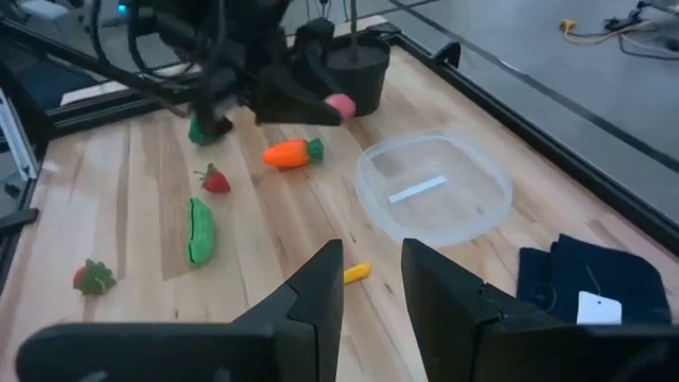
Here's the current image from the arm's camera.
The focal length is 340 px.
Say the depth of pixel 293,267. In centimeters, please. Tell me briefly. Roughly 40 centimetres from the viewpoint.
How much distance separates the camera from the carrot seen at 291,152 in centimeters? Tell me briefly. That's 50 centimetres.
How far back from the lens is pixel 486,92 in centimeters? Tell me briefly. 59 centimetres or so.
Pixel 455,223 is how far from the camera in centimeters? Tell me briefly. I'd estimate 43 centimetres.
Can you estimate how far the carrot seen at 291,152 is from pixel 486,92 in centimeters? Tell me briefly. Best guess: 35 centimetres.
Estimate how far from the lens pixel 352,328 is. In centimeters, please. Tell me briefly. Close to 35 centimetres.
Could you work out the distance between pixel 452,315 and pixel 455,223 in centimeters? Tell me briefly. My estimate is 38 centimetres.
